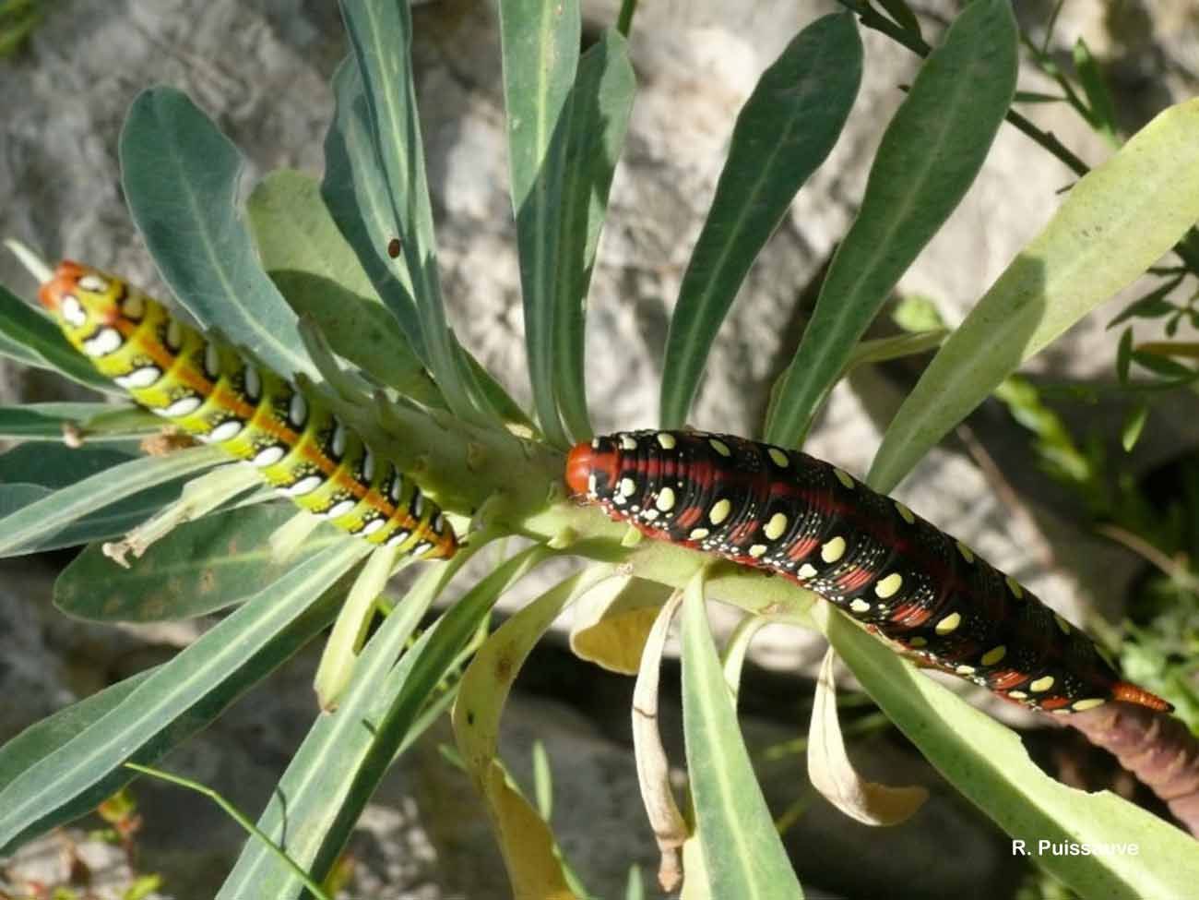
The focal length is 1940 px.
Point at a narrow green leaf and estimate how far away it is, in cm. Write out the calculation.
Pixel: (758, 188)
Edge pixels: (664, 426), (844, 12)
Apparent size = √((844 − 664)² + (426 − 12)²) = 451 px
Physical size ≈ 5.9 cm
Distance from the camera = focal length × physical size / apparent size = 1940 × 5.9 / 451 = 25.4 cm
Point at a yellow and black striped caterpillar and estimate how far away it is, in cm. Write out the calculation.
Pixel: (244, 413)
Edge pixels: (47, 283), (454, 550)
Apparent size = √((454 − 47)² + (550 − 283)²) = 487 px
Physical size ≈ 4.9 cm
Distance from the camera = focal length × physical size / apparent size = 1940 × 4.9 / 487 = 19.5 cm
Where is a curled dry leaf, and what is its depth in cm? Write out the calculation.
Pixel: (843, 772)
Edge pixels: (820, 666), (886, 824)
Apparent size = √((886 − 820)² + (824 − 666)²) = 171 px
Physical size ≈ 2.2 cm
Distance from the camera = focal length × physical size / apparent size = 1940 × 2.2 / 171 = 25.0 cm
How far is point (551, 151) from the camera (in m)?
0.24
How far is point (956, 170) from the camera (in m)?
0.24
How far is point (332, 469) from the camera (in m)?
0.20
